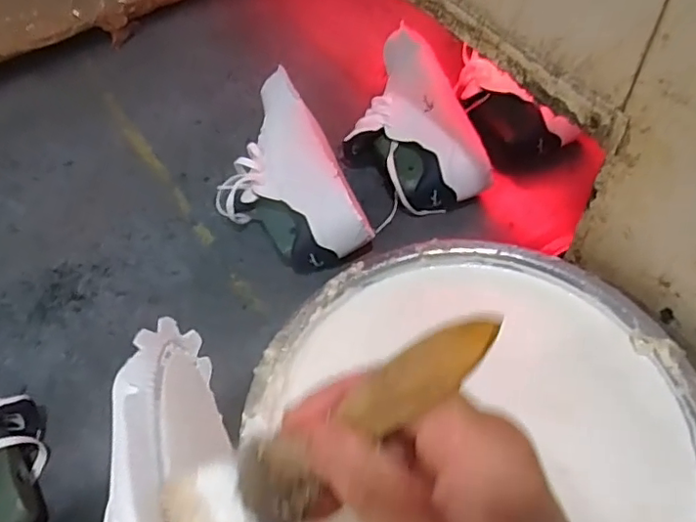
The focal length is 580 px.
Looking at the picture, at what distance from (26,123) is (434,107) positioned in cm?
57.9

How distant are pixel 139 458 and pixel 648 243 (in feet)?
1.291

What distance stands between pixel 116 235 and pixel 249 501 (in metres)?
0.565

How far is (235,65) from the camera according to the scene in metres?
0.876

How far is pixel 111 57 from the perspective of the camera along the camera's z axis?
913 mm

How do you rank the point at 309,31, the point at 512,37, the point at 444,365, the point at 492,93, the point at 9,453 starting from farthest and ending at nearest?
the point at 309,31 > the point at 492,93 > the point at 9,453 > the point at 512,37 > the point at 444,365

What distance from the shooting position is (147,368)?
26.5cm

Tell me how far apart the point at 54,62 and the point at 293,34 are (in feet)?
1.226

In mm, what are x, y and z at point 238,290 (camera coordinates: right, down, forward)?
(-123, 33, 652)

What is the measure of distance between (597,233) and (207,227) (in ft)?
1.433

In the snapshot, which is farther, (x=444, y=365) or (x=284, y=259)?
(x=284, y=259)

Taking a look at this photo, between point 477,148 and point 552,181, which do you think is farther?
point 552,181

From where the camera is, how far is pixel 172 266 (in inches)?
26.75

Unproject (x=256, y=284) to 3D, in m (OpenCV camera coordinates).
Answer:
(-0.103, 0.027, 0.656)

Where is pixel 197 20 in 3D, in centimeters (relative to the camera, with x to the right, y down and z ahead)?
(-24.8, -39.8, 96.2)

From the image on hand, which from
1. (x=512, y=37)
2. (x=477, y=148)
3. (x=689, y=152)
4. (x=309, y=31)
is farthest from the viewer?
(x=309, y=31)

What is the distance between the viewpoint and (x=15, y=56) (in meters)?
0.879

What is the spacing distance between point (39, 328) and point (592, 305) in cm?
55.0

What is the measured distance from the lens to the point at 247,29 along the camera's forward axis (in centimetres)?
92.4

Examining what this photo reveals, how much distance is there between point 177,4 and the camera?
3.199 feet

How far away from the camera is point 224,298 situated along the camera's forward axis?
25.42 inches

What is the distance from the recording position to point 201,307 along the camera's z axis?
2.093 ft

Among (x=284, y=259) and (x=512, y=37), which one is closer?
(x=512, y=37)
